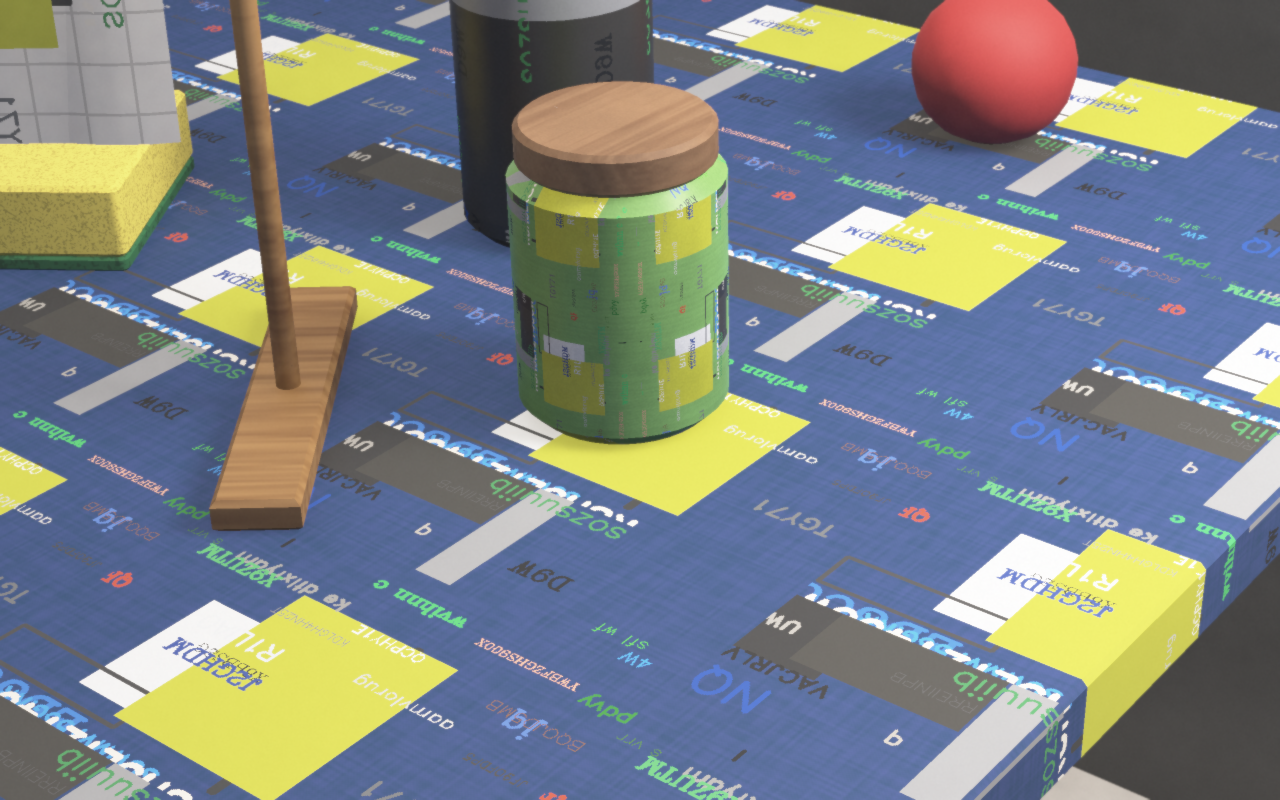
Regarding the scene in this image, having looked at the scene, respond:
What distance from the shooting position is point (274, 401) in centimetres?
77.9

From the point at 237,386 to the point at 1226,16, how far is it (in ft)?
2.494

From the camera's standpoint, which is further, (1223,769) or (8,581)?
(1223,769)

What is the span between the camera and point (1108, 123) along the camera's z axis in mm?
1011

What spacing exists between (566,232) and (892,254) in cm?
21.2

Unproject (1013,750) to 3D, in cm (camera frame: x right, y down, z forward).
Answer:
(10.5, 9.8, 61.9)

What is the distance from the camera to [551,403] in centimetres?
76.5

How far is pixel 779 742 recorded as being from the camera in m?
0.623

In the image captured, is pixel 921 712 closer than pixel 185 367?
Yes

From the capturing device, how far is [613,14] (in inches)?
33.80

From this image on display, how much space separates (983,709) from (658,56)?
0.542m

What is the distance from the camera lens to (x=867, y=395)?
79.6 cm

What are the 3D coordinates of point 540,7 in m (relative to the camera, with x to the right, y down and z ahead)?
(-0.038, -0.151, 0.848)

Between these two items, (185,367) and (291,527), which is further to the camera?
(185,367)

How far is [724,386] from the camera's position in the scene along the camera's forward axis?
0.781 metres

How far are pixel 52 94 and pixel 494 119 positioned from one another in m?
0.207

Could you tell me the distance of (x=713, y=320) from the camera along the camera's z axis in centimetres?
75.9
